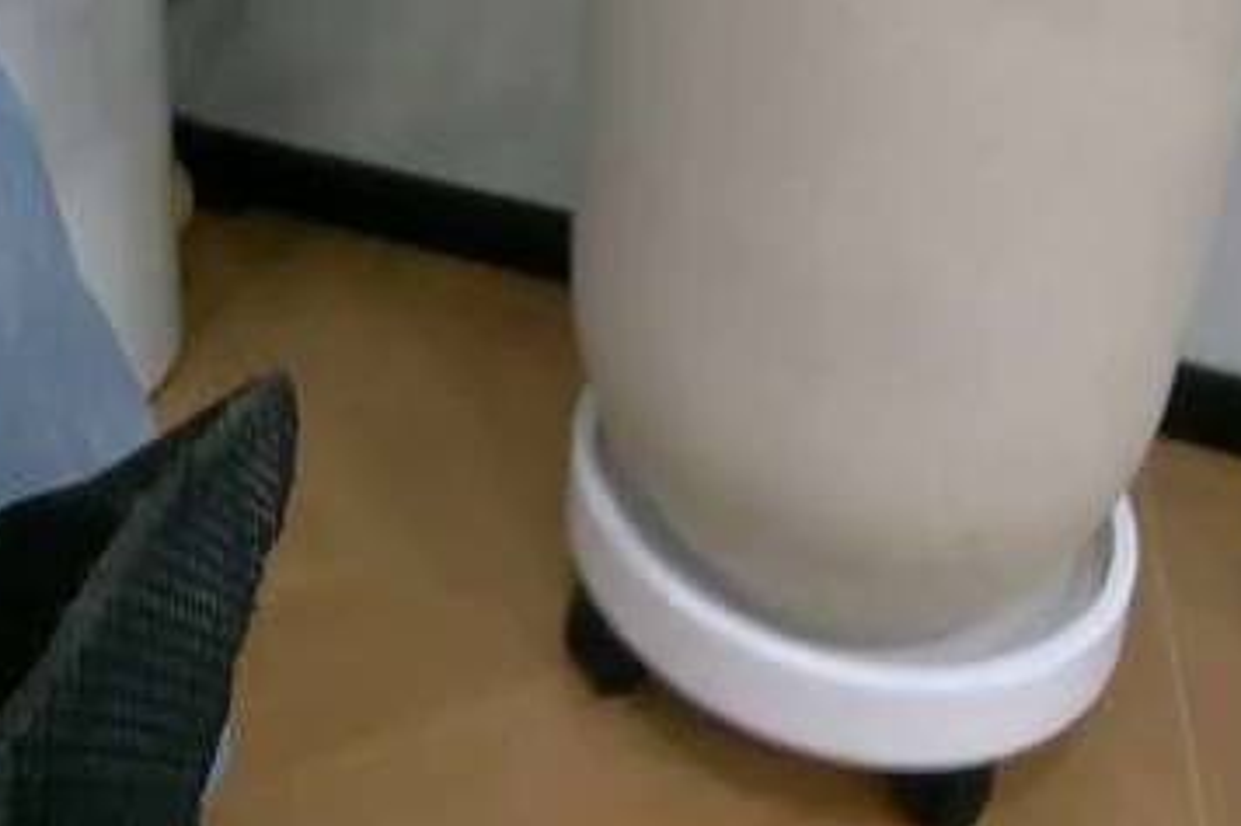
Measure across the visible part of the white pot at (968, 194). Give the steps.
Real size ≈ 33.6 cm
Opposite edges: (587, 148), (1213, 225)
Size in pixels = √((1213 − 587)² + (225 − 148)²) = 631 px
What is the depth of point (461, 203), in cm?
120.7
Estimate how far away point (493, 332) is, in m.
1.109
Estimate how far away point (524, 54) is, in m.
1.147
